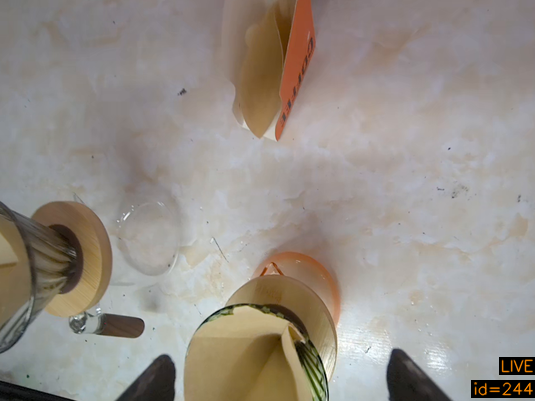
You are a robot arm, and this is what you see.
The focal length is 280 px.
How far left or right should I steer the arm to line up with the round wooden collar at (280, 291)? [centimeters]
right 0.3
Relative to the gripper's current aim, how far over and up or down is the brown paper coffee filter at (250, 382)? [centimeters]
left 2.1, down 12.4
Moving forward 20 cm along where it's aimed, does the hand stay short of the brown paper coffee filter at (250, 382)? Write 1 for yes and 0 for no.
0
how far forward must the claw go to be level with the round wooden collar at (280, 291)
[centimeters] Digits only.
11.3
